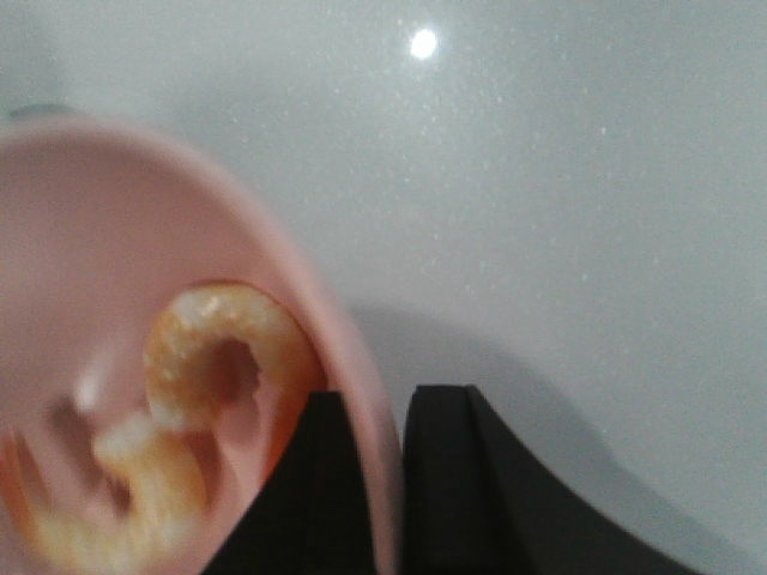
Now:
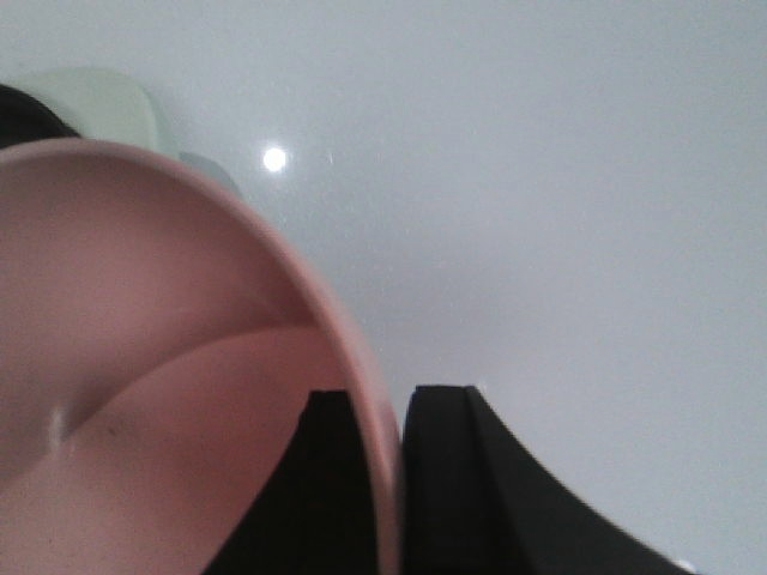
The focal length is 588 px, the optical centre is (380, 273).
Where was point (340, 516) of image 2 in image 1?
on the gripper
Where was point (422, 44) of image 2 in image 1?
out of view
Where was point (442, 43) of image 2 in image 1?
out of view
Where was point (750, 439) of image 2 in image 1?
out of view
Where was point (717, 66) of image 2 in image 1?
out of view
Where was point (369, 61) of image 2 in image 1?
out of view
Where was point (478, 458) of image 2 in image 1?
on the gripper
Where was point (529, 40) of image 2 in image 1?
out of view
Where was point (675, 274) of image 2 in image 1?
out of view
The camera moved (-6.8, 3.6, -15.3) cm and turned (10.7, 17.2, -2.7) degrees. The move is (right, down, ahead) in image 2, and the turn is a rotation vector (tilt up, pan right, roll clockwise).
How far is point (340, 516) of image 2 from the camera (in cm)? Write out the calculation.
Match in image 1: it moves with the camera, so can't triangulate
Depth by eye ≈ 7.7 cm
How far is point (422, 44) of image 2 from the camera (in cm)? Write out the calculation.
Match in image 1: out of view, so can't triangulate
Depth by eye ≈ 32.4 cm
